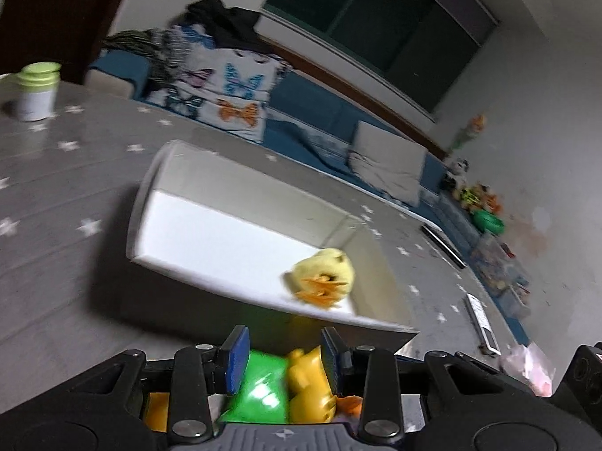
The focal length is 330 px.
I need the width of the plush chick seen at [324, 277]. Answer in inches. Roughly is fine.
3in or so.
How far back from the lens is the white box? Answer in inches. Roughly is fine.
It's about 15in away.
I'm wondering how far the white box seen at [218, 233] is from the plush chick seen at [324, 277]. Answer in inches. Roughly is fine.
roughly 5in
